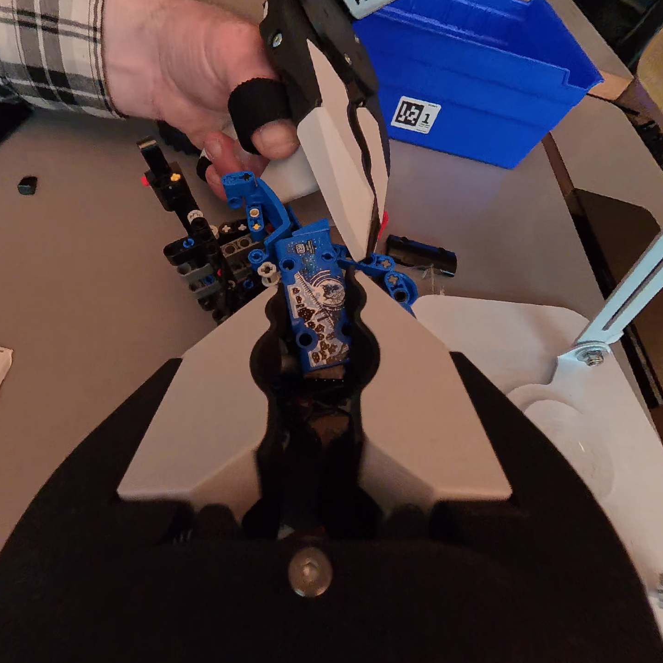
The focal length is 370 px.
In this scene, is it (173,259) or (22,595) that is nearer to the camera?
(22,595)

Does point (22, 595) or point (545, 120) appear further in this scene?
point (545, 120)

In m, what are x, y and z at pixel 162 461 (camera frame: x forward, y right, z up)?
(0.067, -0.031, -0.023)

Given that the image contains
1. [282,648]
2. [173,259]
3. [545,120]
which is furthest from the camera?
[545,120]

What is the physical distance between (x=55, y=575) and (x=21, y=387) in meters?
0.18

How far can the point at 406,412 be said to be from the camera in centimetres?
7.9

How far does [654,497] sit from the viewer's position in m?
0.24

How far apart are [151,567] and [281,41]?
187 millimetres

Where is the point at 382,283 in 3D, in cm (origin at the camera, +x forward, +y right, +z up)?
(15.6, 2.1, 2.1)

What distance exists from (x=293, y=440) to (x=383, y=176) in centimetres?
13.6

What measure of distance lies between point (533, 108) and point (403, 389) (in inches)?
15.04

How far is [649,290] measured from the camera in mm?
212

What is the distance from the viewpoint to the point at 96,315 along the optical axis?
212mm

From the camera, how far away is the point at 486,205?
36.5 cm

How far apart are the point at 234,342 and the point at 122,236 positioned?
0.657 feet

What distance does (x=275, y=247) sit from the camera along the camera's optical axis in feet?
0.49

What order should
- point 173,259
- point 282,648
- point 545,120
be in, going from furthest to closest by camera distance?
point 545,120 > point 173,259 > point 282,648

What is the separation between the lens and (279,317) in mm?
122

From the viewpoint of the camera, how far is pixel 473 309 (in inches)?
11.23

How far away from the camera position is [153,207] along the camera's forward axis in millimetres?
261

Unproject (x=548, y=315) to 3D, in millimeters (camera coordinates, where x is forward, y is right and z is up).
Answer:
(302, 170, 14)

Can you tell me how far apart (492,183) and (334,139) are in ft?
0.97

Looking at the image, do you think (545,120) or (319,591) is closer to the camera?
(319,591)
